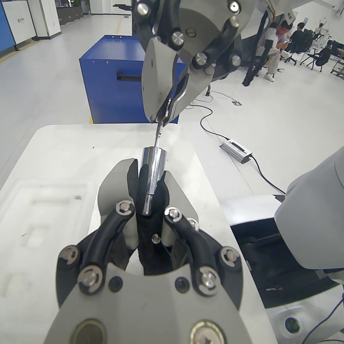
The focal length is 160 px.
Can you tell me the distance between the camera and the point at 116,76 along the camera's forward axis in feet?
1.870

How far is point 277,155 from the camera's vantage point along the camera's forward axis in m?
1.743

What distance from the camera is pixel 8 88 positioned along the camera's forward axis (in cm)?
188.4

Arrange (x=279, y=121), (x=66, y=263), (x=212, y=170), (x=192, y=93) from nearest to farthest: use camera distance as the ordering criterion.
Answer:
(x=66, y=263)
(x=192, y=93)
(x=212, y=170)
(x=279, y=121)

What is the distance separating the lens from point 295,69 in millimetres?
4825

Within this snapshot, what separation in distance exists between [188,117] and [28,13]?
577.8 cm

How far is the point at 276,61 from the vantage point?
3.481 metres

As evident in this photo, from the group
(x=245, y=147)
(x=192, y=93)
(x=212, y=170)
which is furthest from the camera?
(x=245, y=147)

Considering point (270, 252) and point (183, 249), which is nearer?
point (183, 249)

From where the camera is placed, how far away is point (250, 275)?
0.331 metres

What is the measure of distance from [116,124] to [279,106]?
9.604ft

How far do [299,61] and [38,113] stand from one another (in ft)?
24.146

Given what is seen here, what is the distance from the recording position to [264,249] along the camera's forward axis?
2.342 feet

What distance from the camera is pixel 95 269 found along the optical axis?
5.6cm

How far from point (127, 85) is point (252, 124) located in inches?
77.45

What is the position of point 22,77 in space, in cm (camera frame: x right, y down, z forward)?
(-248.4, -160.3, 217.7)

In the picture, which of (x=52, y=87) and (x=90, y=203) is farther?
(x=52, y=87)

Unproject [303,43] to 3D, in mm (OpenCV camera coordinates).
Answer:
(3662, -3559, 4362)

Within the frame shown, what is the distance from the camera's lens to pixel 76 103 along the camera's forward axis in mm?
1837

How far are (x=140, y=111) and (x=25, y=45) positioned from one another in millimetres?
5772

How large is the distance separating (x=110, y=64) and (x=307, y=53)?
7.174 m

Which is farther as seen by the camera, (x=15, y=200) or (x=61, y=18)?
(x=61, y=18)

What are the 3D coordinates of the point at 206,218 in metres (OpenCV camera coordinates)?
(0.086, 0.119, 0.409)
